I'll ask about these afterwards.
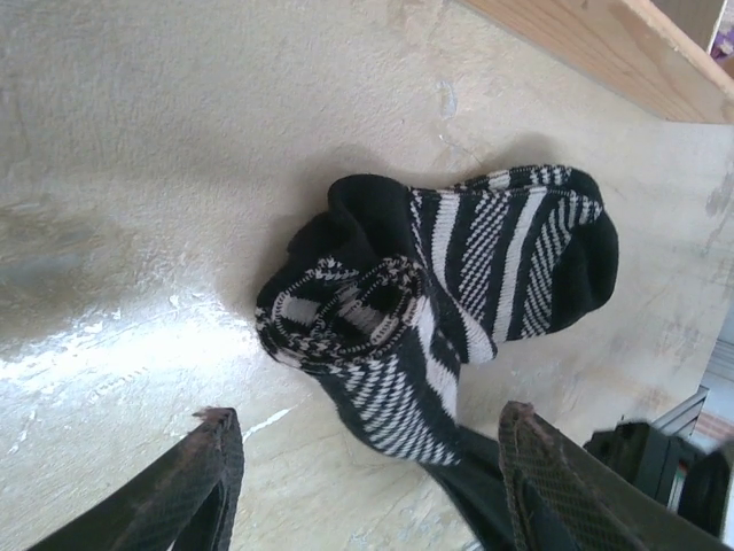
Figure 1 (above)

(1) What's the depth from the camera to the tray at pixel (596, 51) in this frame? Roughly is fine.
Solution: 175 millimeters
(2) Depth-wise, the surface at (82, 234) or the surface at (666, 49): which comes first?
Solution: the surface at (82, 234)
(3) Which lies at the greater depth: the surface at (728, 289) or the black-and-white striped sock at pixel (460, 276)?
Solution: the surface at (728, 289)
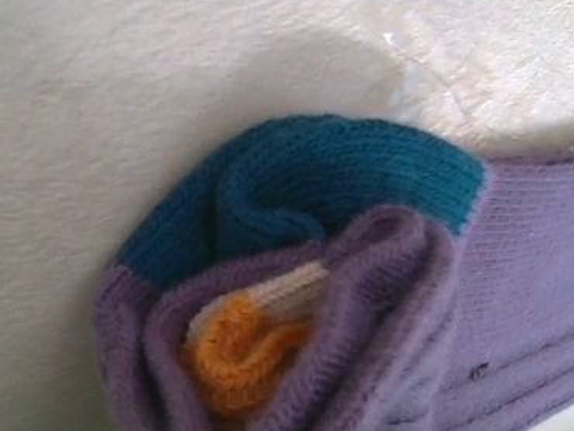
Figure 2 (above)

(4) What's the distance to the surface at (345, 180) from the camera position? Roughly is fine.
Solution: 88 millimeters
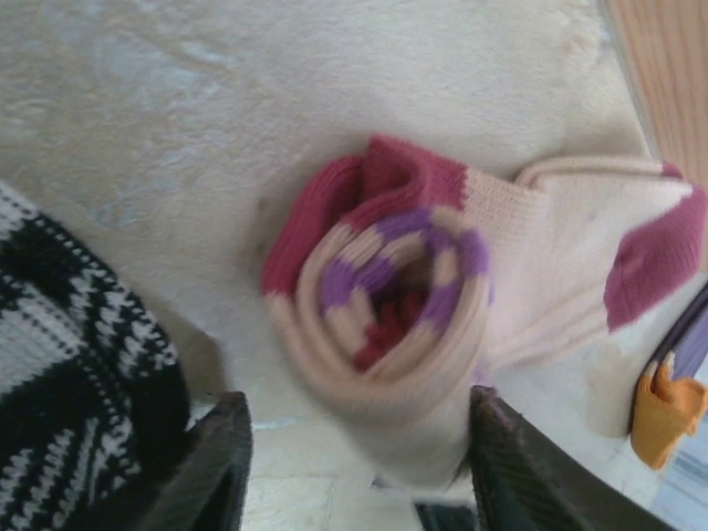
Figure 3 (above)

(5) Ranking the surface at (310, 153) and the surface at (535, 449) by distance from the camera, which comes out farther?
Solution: the surface at (310, 153)
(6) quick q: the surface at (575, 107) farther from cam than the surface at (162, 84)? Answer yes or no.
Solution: yes
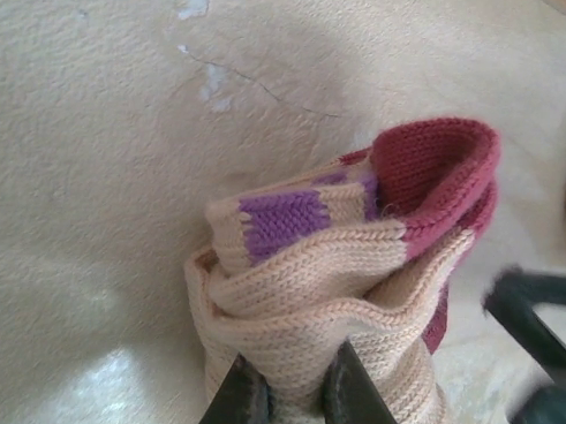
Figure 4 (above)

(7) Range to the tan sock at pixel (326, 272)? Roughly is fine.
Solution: 73 millimeters
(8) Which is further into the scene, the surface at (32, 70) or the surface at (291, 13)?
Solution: the surface at (291, 13)
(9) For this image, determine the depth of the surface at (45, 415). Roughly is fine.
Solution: 93 millimeters
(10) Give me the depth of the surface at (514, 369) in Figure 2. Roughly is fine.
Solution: 148 millimeters
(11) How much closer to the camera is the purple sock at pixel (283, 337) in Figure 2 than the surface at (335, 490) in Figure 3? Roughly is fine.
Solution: 67 millimeters
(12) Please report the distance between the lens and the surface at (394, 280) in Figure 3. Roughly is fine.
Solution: 90 millimeters
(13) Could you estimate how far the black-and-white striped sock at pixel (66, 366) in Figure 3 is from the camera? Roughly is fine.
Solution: 70 millimeters
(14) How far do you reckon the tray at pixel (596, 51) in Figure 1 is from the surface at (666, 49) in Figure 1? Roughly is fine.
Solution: 25 millimeters
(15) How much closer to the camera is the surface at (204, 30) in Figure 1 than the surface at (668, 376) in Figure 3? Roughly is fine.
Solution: 194 millimeters
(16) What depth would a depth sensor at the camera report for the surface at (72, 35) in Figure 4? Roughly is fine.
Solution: 83 millimeters
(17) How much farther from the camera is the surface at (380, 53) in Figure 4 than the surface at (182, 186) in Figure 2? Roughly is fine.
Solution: 50 millimeters
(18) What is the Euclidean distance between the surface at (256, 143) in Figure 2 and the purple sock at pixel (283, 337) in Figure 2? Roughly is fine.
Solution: 28 millimeters
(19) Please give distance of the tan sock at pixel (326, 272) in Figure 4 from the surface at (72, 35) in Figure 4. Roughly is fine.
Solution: 64 millimeters
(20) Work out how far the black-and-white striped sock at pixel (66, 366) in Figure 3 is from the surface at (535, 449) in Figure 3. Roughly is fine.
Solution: 76 millimeters
